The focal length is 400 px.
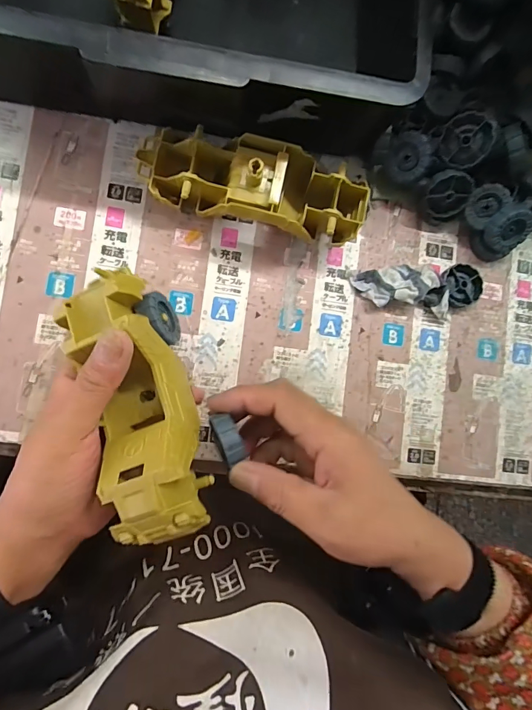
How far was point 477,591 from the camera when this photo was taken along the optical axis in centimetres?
25.0

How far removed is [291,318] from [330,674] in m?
0.24

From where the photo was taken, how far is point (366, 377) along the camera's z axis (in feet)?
1.18

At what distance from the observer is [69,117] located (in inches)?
13.05

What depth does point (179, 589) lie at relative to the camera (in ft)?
0.85

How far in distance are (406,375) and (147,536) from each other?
25.3 centimetres

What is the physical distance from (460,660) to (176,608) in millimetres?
178

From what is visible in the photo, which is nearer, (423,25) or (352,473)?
(352,473)

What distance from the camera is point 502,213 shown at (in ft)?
1.14

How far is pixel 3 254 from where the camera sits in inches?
12.46

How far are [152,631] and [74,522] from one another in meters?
0.08

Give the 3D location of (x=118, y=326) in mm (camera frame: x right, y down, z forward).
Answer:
(-86, -17, 234)

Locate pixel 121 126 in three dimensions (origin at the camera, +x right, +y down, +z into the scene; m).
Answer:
(-0.120, -0.191, 0.335)

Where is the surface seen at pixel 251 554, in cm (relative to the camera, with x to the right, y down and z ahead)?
(-1.1, 14.3, 28.7)

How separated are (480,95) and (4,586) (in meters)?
0.52

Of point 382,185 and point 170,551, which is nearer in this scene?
point 170,551

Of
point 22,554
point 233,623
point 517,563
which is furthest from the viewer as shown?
point 517,563

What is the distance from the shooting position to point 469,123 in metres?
0.32

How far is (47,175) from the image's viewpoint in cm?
32.4

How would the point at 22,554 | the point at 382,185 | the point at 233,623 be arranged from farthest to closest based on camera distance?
the point at 382,185 > the point at 233,623 > the point at 22,554

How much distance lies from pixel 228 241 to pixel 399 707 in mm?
322

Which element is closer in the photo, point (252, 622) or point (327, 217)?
point (252, 622)

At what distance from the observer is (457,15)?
340 millimetres
